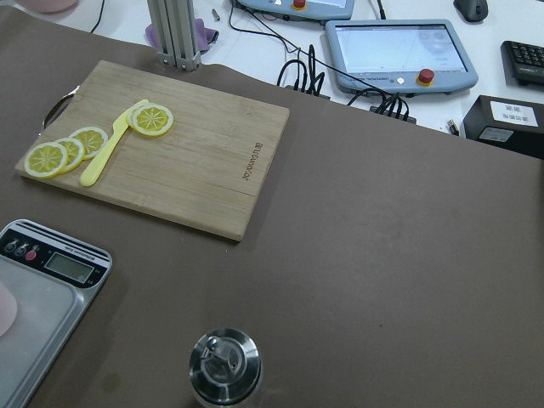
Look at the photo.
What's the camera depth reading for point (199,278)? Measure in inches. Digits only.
19.2
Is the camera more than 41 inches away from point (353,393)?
no
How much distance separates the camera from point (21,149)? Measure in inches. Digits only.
22.5
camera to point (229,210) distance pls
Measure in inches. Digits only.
20.5
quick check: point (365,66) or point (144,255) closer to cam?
point (144,255)
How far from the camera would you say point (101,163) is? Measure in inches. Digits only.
21.2
